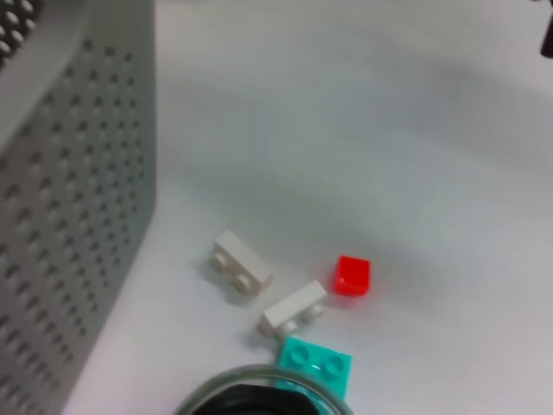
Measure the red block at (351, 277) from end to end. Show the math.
Actual size ≈ 1.9 cm
Edges: (351, 296), (353, 258)
Apparent size = sqrt((353 - 351)^2 + (296 - 258)^2) = 38 px
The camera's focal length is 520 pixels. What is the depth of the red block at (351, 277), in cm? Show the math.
Depth = focal length * actual size / apparent size = 520 * 1.9 / 38 = 26.0 cm
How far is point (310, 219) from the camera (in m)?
0.285
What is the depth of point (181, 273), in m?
0.258
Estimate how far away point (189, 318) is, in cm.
24.6
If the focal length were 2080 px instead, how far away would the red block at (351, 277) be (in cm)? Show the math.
Depth = focal length * actual size / apparent size = 2080 * 1.9 / 38 = 104.0 cm
